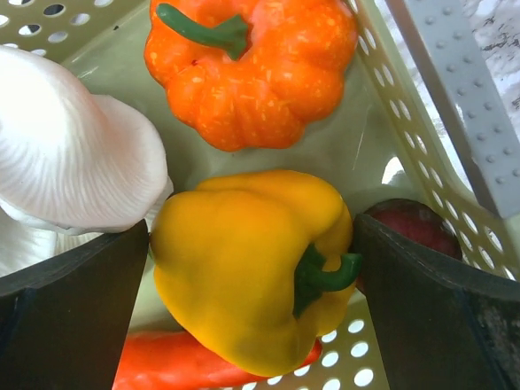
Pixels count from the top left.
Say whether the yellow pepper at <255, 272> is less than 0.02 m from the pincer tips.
no
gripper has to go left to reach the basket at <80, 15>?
yes
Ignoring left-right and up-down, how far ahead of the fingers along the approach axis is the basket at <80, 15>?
about 0.076 m
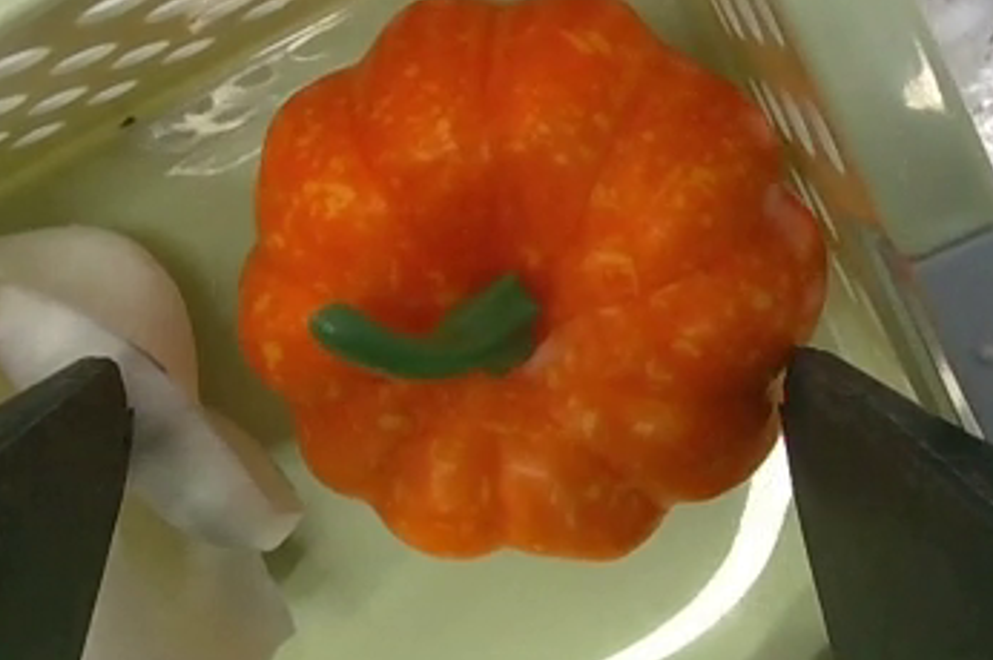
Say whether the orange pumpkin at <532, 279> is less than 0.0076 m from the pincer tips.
no
